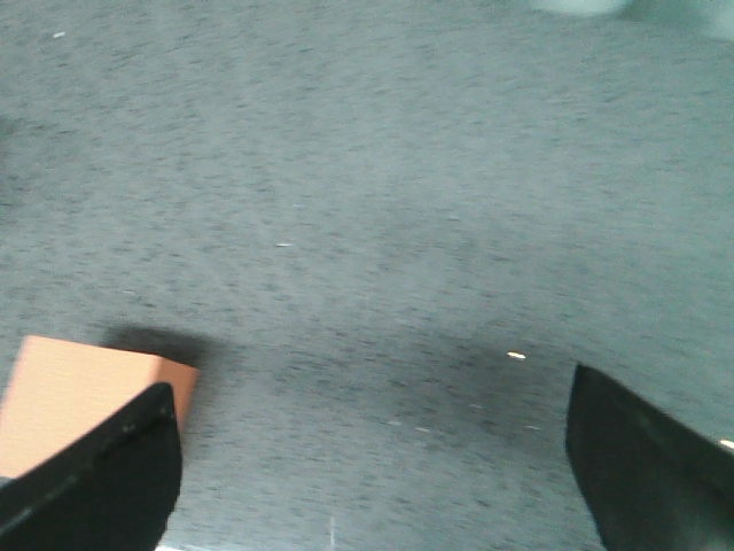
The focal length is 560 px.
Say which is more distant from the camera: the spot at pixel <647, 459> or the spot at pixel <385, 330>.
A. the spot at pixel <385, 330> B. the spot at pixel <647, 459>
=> A
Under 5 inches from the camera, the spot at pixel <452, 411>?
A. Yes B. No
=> B
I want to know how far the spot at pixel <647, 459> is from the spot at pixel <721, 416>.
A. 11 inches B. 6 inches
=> A
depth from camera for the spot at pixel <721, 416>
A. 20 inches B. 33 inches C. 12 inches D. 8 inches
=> C
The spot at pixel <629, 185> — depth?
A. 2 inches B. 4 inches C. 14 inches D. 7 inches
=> C
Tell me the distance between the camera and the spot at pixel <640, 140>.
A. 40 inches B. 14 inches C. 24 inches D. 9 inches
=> B
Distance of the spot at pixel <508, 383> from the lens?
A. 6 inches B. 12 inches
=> B
